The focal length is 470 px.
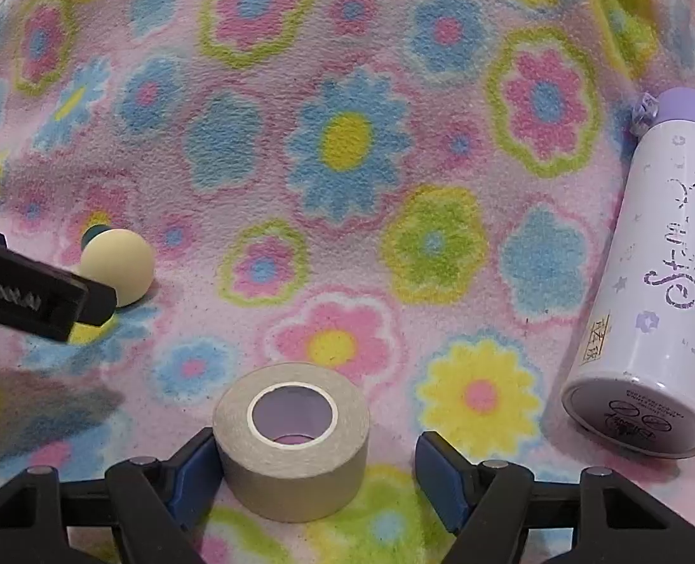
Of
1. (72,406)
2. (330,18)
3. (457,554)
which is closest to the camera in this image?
(457,554)

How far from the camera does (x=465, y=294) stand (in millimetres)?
225

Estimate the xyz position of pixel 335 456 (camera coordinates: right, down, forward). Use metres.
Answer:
(-0.003, 0.043, 0.113)

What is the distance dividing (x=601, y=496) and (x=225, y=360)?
14.5 centimetres

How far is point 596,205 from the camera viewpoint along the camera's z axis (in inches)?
9.08

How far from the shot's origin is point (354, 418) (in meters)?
0.12

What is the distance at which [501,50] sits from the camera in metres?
0.23

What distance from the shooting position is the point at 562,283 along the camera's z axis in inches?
8.83

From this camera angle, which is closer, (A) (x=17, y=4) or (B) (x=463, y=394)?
(B) (x=463, y=394)

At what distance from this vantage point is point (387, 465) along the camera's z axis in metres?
0.15

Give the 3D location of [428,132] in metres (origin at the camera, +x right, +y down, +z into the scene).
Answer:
(0.040, -0.074, 0.227)

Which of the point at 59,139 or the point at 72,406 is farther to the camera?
the point at 59,139

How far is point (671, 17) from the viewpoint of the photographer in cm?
21.4

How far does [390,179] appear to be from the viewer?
22.8 cm

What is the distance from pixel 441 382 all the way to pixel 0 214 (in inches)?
10.14

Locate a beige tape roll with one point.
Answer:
(293, 439)

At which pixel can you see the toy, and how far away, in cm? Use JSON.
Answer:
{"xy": [121, 271], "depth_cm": 18.8}

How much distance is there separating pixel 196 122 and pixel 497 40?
0.528ft
